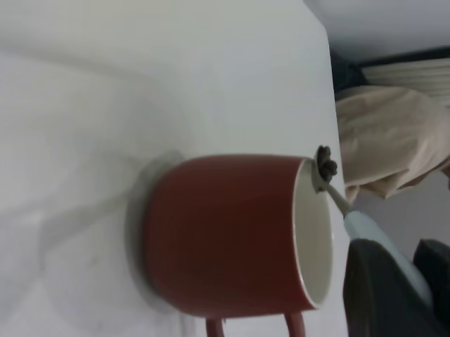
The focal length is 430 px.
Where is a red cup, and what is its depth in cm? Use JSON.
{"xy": [238, 246], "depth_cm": 20.0}
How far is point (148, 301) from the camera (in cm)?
23.4
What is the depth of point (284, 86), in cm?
50.4
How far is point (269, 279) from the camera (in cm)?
19.8
